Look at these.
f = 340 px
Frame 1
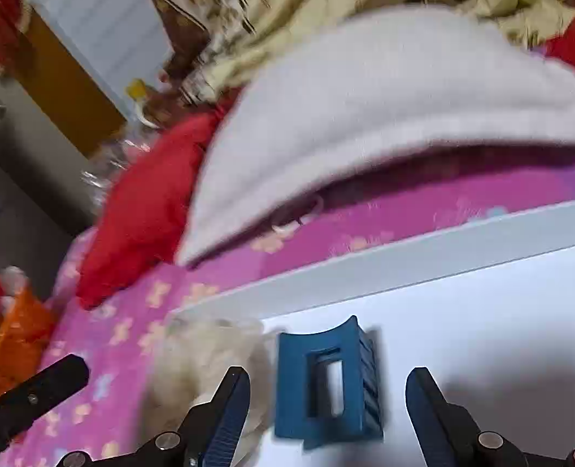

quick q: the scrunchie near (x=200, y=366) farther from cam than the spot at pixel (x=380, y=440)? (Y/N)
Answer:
Y
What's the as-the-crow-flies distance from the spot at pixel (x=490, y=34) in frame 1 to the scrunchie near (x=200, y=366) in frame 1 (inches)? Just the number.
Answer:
14.4
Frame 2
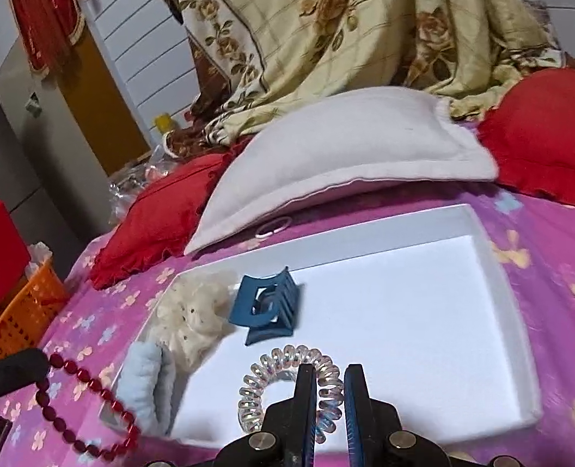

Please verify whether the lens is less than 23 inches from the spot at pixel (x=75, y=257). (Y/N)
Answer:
N
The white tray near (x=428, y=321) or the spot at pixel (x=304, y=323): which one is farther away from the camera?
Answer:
spot at pixel (x=304, y=323)
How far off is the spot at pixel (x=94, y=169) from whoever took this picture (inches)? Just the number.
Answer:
58.4
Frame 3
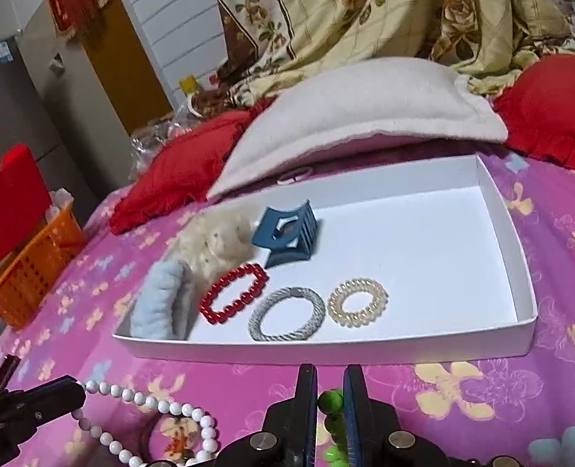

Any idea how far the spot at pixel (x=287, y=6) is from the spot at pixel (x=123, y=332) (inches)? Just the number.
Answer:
39.7
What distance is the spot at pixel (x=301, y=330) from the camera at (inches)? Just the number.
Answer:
9.1
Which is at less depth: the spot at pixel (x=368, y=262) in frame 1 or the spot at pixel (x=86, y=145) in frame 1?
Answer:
spot at pixel (x=368, y=262) in frame 1
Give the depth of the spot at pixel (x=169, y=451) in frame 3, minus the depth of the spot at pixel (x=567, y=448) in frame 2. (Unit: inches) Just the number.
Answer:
3.5
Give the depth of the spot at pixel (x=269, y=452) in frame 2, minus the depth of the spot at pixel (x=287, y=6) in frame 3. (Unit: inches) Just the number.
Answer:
-32.0
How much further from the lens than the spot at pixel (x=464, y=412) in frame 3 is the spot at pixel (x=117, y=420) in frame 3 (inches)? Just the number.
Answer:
3.6
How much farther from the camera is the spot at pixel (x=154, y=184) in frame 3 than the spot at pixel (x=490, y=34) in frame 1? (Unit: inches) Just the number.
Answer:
15.7
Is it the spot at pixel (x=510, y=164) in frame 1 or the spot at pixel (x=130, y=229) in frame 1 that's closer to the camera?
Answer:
spot at pixel (x=510, y=164) in frame 1
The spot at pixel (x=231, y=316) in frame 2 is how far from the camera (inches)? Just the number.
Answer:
10.8
